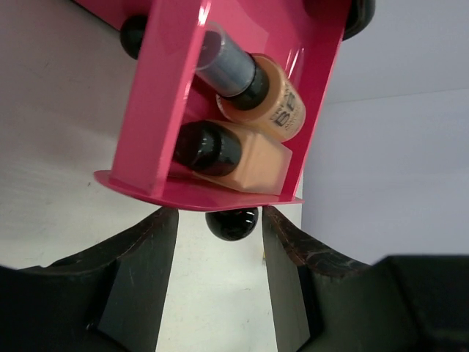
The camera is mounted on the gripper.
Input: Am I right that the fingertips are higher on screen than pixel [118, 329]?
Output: Yes.
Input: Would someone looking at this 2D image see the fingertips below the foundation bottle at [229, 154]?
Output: Yes.
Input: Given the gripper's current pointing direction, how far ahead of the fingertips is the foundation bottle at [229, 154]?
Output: 0.017m in the pointing direction.
